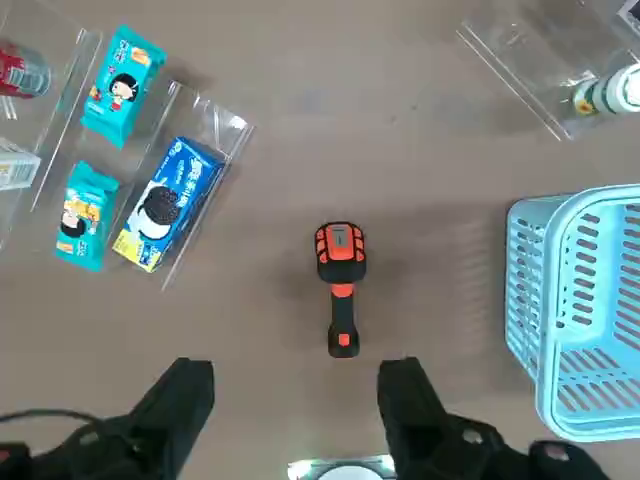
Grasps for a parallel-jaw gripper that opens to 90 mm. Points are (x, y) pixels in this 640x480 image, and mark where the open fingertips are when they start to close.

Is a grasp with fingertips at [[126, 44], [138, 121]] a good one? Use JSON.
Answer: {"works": false, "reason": "too_narrow"}

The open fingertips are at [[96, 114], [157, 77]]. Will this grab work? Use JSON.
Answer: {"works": false, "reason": "too_narrow"}

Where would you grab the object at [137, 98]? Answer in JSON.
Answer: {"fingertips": [[94, 70], [165, 105]]}

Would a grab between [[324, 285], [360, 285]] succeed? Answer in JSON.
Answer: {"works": true}

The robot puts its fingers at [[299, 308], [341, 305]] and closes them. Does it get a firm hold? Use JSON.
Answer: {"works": false, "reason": "finger_hits_object"}

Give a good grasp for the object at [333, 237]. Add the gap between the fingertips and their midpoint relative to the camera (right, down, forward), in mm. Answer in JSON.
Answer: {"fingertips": [[324, 294], [359, 291]], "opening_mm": 52, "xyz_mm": [27, 72, 573]}

